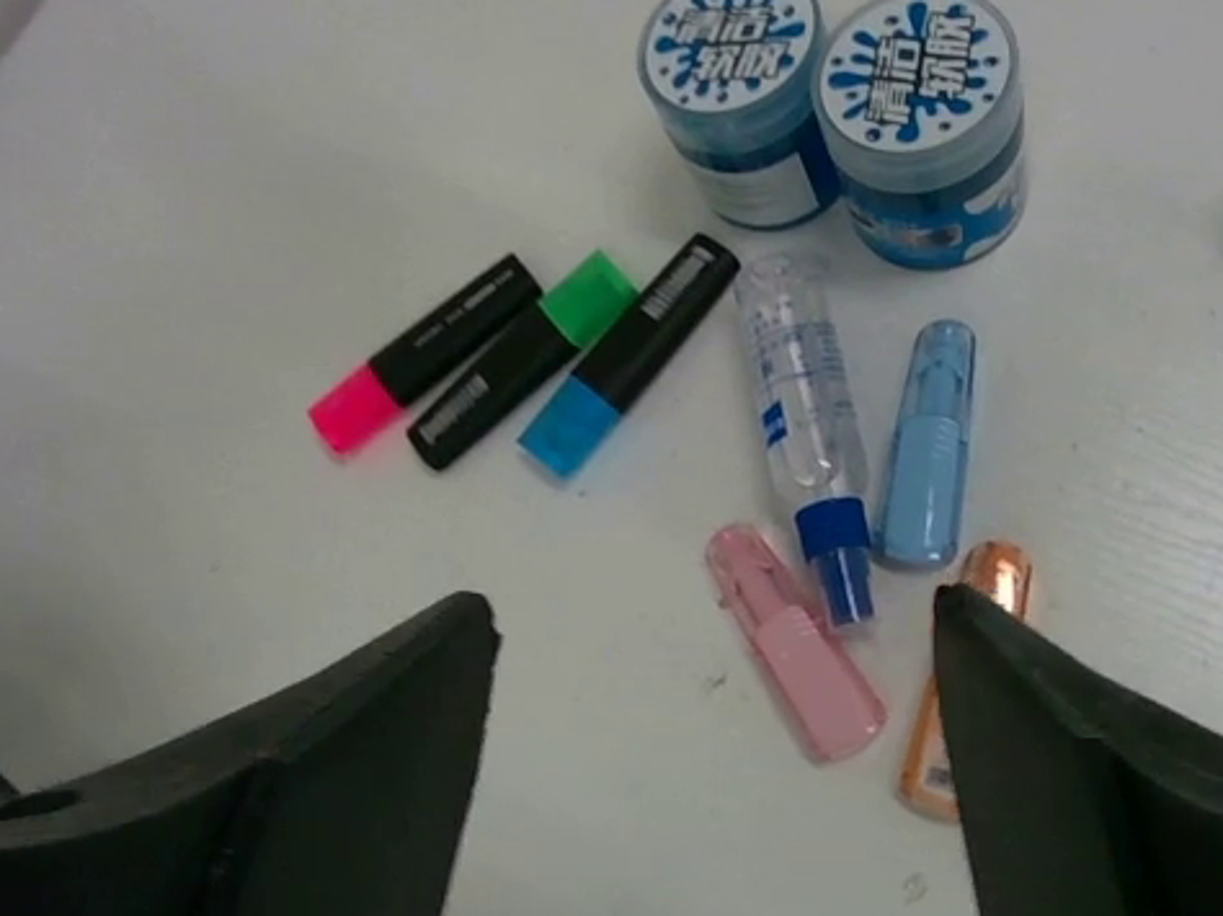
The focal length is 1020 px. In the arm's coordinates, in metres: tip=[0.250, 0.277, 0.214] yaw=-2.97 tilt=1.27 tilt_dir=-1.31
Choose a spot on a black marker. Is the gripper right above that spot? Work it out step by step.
Black marker: pixel (620, 367)
Spot straight below the gripper: (902, 754)
Error right in the image ~ -0.092 m
Error up in the image ~ 0.140 m
Image right, in the arm's axes = (cos(yaw), sin(yaw)) = (cos(-2.97), sin(-2.97)) = (-0.985, -0.171)
Image up, in the arm's axes = (-sin(yaw), cos(yaw)) = (0.171, -0.985)
Move = error right * image right + error up * image up = -0.092 * (-0.985, -0.171) + 0.140 * (0.171, -0.985) = (0.115, -0.122) m
Target = tip + move = (0.250, 0.277) + (0.115, -0.122) = (0.365, 0.155) m
Length of the move = sqrt(0.115**2 + (-0.122)**2) = 0.168 m
Lined up (within 0.02 m)? 0.168 >= 0.02, so no
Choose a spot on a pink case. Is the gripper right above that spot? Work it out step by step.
Pink case: pixel (837, 713)
Spot straight below the gripper: (902, 754)
Error right in the image ~ -0.018 m
Error up in the image ~ 0.012 m
Image right, in the arm's axes = (cos(yaw), sin(yaw)) = (cos(-2.97), sin(-2.97)) = (-0.985, -0.171)
Image up, in the arm's axes = (-sin(yaw), cos(yaw)) = (0.171, -0.985)
Move = error right * image right + error up * image up = -0.018 * (-0.985, -0.171) + 0.012 * (0.171, -0.985) = (0.020, -0.009) m
Target = tip + move = (0.250, 0.277) + (0.020, -0.009) = (0.270, 0.268) m
Length of the move = sqrt(0.020**2 + (-0.009)**2) = 0.022 m
Lined up (within 0.02 m)? 0.022 >= 0.02, so no
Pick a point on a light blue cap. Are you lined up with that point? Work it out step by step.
Light blue cap: pixel (917, 535)
Spot straight below the gripper: (902, 754)
Error right in the image ~ 0.011 m
Error up in the image ~ 0.067 m
Image right, in the arm's axes = (cos(yaw), sin(yaw)) = (cos(-2.97), sin(-2.97)) = (-0.985, -0.171)
Image up, in the arm's axes = (-sin(yaw), cos(yaw)) = (0.171, -0.985)
Move = error right * image right + error up * image up = 0.011 * (-0.985, -0.171) + 0.067 * (0.171, -0.985) = (0.001, -0.068) m
Target = tip + move = (0.250, 0.277) + (0.001, -0.068) = (0.251, 0.209) m
Length of the move = sqrt(0.001**2 + (-0.068)**2) = 0.068 m
Lined up (within 0.02 m)? 0.068 >= 0.02, so no
